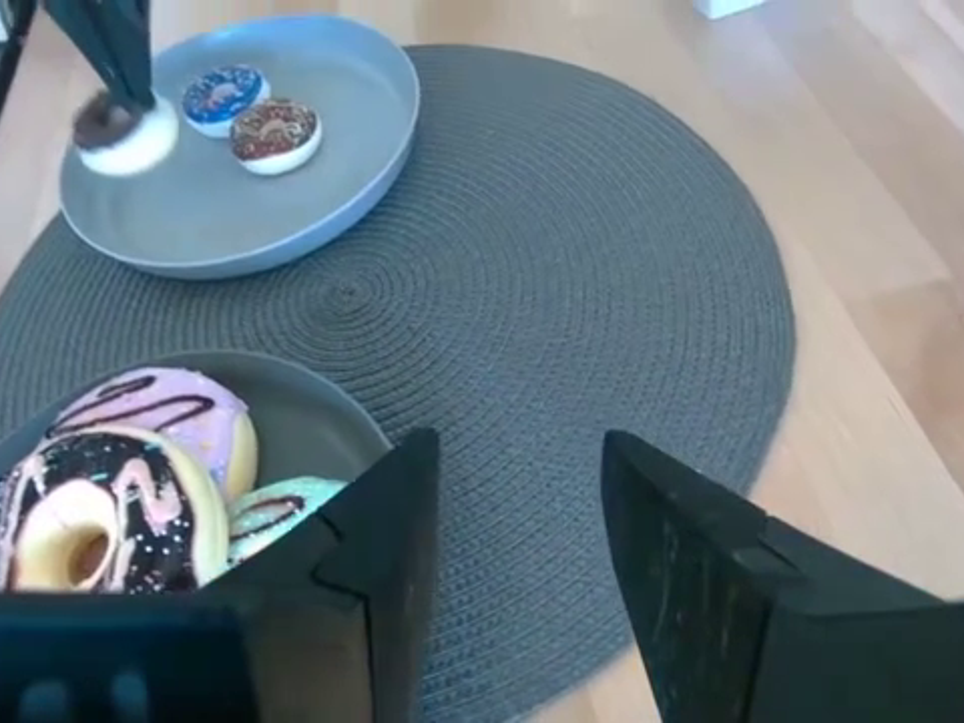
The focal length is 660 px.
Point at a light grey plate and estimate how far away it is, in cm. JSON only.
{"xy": [193, 219], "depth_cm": 33.0}
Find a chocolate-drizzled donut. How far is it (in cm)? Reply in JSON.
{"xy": [99, 521], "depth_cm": 18.6}
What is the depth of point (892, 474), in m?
0.223
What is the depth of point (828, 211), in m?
0.287
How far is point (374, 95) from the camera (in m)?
0.357
